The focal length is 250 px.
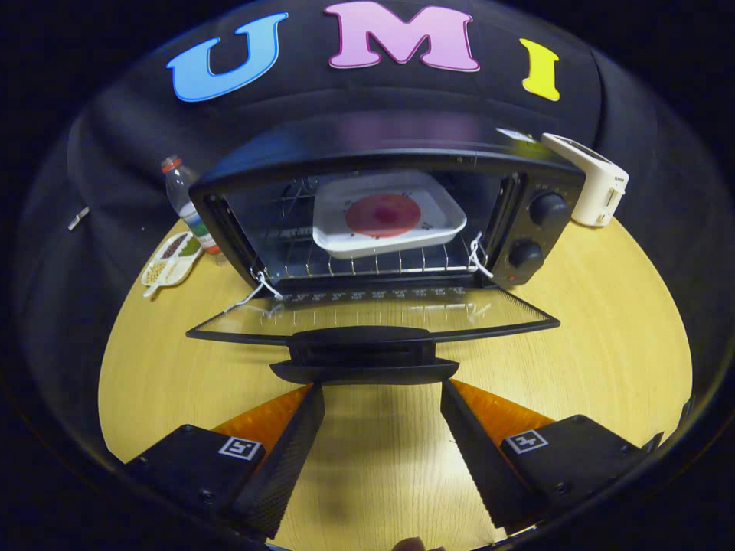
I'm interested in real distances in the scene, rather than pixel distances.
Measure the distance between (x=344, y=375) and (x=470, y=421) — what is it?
0.240 ft

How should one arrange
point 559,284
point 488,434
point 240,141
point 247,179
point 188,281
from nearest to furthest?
1. point 488,434
2. point 247,179
3. point 559,284
4. point 188,281
5. point 240,141

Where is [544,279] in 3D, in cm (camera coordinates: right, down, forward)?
(24.0, 0.6, 27.2)

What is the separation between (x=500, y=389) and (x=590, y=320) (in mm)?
173

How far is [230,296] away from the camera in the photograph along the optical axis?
12.22 inches

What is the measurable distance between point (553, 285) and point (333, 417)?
0.319 m

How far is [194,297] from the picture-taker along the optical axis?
1.041 ft

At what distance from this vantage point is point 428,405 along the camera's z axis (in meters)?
0.181

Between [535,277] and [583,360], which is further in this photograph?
[535,277]

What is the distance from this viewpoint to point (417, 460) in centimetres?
14.1

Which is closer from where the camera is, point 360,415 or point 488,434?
point 488,434

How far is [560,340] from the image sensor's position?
0.661 ft

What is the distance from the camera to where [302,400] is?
0.386ft

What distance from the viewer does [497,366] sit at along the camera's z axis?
0.199 meters

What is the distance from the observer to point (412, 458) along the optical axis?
0.144 meters

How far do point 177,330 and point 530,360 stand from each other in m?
0.451

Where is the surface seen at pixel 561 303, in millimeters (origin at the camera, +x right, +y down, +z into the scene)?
(245, 40, 239)

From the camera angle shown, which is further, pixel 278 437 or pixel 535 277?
pixel 535 277

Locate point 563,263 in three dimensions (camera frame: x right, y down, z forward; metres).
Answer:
(0.300, -0.022, 0.289)

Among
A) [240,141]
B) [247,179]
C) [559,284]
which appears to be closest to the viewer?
[247,179]

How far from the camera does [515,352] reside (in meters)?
0.205

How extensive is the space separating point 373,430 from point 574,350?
234 millimetres

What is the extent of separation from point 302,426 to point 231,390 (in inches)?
6.56
